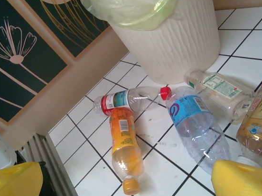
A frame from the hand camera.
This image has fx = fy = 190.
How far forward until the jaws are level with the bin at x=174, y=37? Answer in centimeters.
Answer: Looks like 35.0 cm.
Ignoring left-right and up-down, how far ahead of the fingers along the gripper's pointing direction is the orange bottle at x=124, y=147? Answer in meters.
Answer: Looks like 0.229 m.
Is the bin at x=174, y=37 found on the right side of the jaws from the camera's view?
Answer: Yes
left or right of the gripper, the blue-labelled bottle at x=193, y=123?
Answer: Looks like right.
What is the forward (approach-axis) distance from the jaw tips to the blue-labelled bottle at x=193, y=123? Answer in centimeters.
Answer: 20.3 cm from the fingertips.
